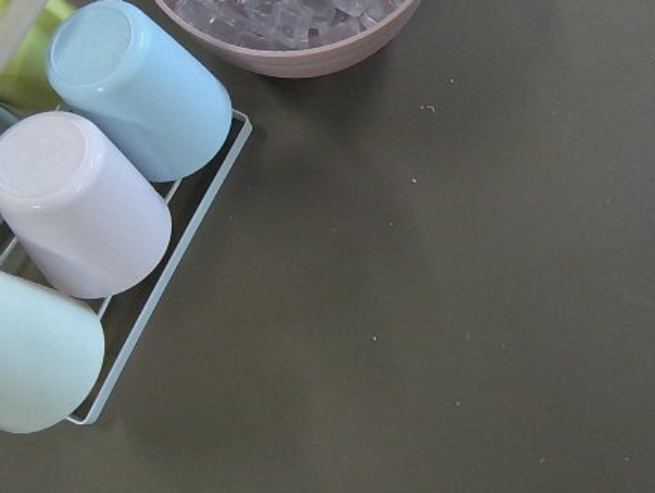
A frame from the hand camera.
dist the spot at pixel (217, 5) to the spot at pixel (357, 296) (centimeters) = 21.1
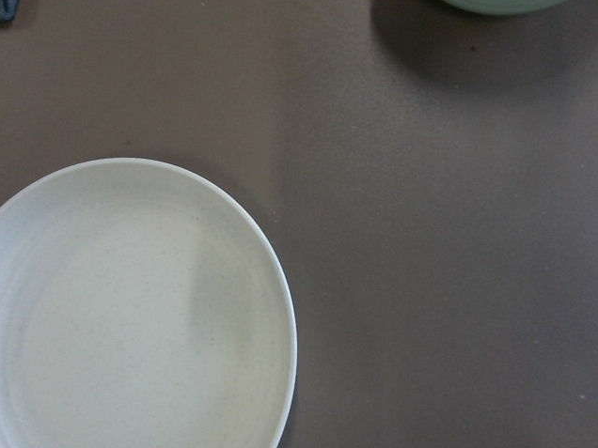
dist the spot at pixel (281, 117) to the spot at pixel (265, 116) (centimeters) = 1.0
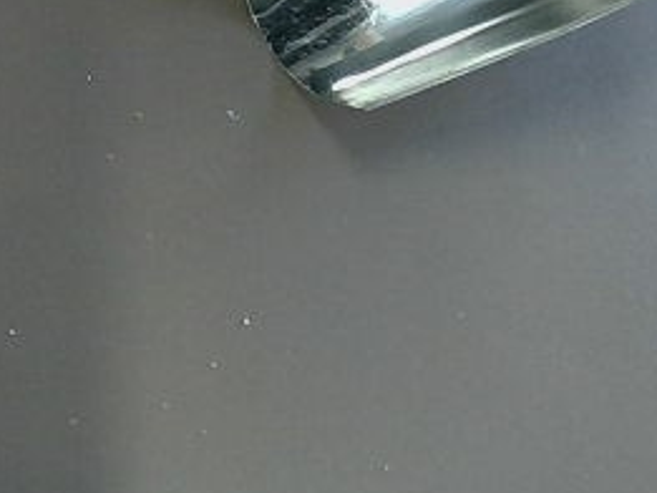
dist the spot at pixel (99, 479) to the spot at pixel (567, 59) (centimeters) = 18.9
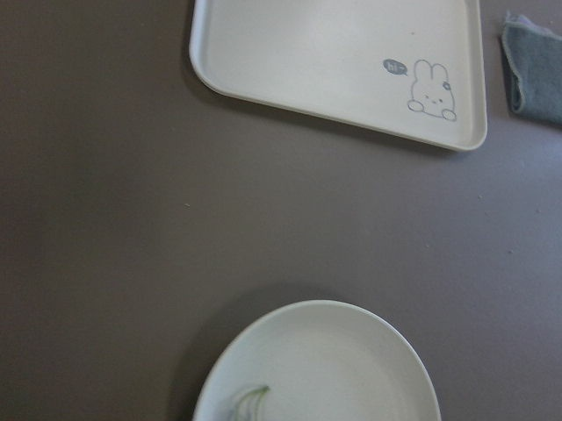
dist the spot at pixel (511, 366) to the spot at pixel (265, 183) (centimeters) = 29.0
